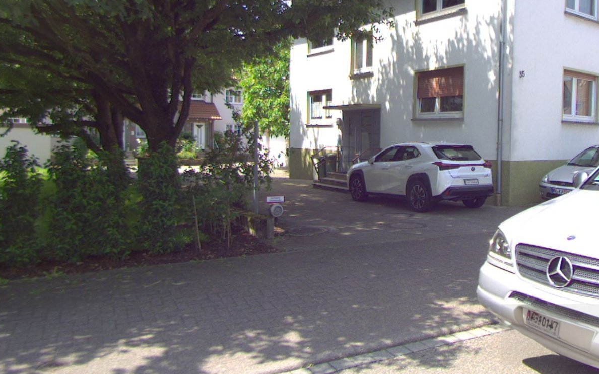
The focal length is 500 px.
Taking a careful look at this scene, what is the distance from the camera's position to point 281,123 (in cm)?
2677

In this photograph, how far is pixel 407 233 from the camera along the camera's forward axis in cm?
742

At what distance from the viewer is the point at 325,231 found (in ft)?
25.7

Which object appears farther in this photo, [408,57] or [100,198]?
[408,57]

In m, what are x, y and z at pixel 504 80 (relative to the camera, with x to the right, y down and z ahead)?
(4.84, -2.41, 11.06)

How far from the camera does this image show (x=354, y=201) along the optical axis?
1190cm

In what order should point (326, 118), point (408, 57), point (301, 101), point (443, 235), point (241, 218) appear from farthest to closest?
point (301, 101) > point (326, 118) > point (408, 57) > point (241, 218) > point (443, 235)

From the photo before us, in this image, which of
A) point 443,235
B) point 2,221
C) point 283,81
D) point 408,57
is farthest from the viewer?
point 283,81

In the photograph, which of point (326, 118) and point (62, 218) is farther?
point (326, 118)

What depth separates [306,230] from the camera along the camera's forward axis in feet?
25.6

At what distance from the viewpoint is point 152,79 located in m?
11.1

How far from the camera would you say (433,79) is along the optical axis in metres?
13.3

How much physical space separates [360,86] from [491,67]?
525 centimetres

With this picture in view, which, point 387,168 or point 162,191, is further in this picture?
point 387,168

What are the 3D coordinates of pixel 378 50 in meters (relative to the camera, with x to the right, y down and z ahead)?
(2.45, -4.09, 15.08)

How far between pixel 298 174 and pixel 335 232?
13.3 meters

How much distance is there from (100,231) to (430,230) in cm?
460

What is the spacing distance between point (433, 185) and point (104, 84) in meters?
7.19

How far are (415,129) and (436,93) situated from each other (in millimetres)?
1161

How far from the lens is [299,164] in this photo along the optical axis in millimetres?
20997

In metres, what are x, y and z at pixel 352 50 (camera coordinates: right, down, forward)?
(1.83, -4.46, 16.55)

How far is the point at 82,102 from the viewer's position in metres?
19.1

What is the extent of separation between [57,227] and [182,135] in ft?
102
